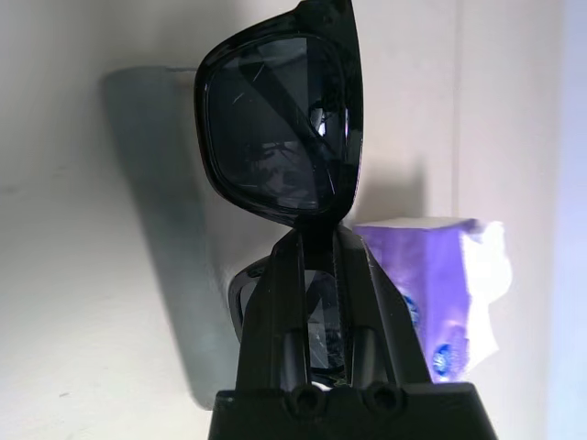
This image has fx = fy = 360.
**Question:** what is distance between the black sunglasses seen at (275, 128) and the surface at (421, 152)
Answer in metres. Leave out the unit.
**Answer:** 0.274

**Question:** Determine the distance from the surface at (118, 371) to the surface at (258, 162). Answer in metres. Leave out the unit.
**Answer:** 0.121

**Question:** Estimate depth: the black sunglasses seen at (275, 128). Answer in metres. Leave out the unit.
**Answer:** 0.115

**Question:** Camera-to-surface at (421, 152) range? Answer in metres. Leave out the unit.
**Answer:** 0.351

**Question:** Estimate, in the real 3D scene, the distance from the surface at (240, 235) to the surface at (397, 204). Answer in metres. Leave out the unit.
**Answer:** 0.169

